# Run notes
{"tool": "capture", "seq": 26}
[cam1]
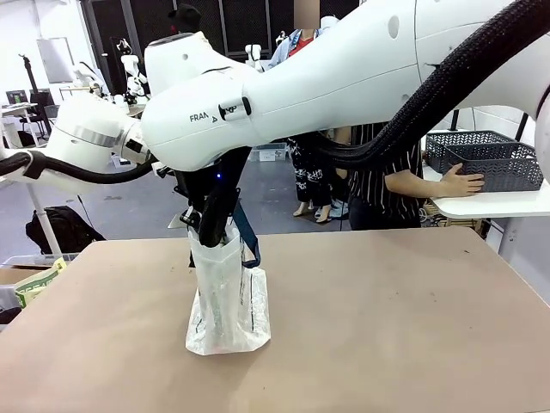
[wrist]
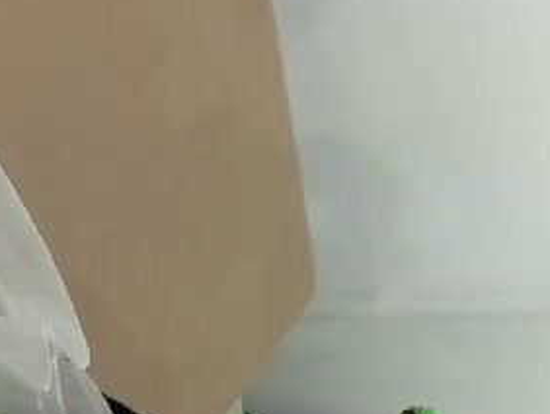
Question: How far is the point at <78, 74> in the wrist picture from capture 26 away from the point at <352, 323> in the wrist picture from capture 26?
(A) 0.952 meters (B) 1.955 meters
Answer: (A) 0.952 meters

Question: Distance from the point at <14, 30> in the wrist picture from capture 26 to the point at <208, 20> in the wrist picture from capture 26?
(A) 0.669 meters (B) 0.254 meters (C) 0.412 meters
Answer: (B) 0.254 meters

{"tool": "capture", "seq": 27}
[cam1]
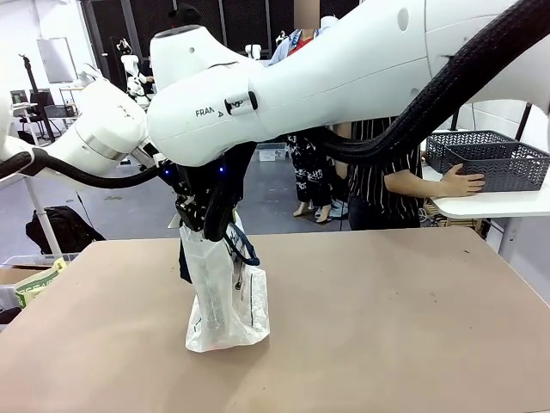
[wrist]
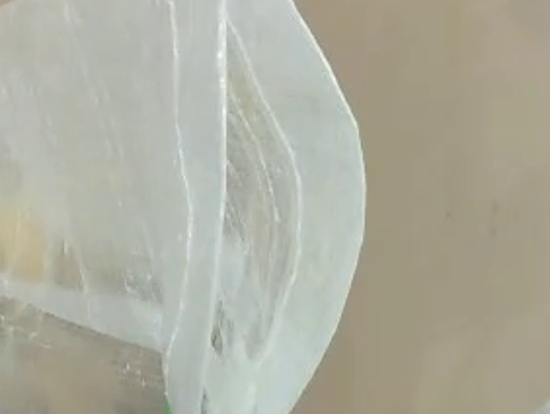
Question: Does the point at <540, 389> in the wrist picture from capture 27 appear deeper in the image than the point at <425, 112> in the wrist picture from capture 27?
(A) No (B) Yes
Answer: (B) Yes

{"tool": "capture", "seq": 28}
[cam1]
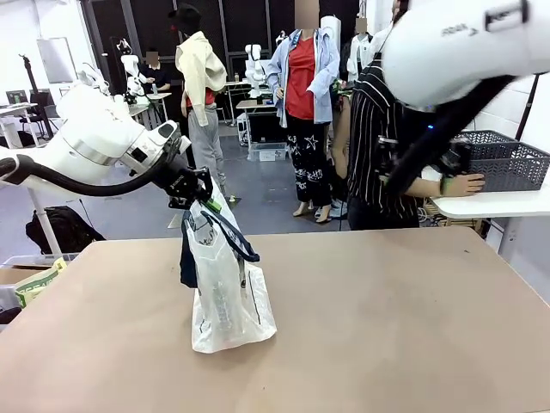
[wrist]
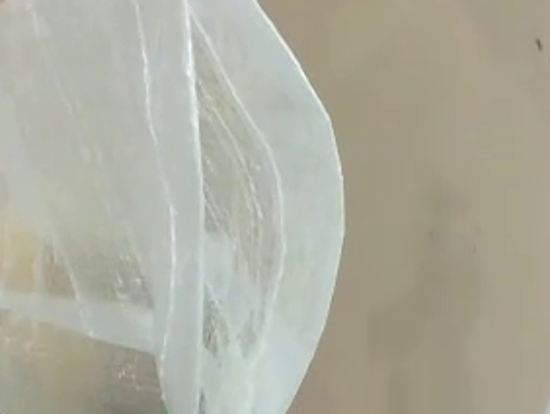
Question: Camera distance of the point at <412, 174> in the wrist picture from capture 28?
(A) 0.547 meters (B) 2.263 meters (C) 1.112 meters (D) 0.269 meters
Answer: (A) 0.547 meters

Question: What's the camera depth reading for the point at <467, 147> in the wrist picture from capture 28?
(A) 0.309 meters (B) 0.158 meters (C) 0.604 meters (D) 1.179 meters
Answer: (C) 0.604 meters

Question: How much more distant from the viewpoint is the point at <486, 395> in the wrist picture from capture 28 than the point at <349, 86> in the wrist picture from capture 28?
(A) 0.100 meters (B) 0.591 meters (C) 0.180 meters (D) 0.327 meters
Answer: (C) 0.180 meters

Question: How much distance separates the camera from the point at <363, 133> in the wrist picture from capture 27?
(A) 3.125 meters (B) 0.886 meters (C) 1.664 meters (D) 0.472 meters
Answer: (D) 0.472 meters

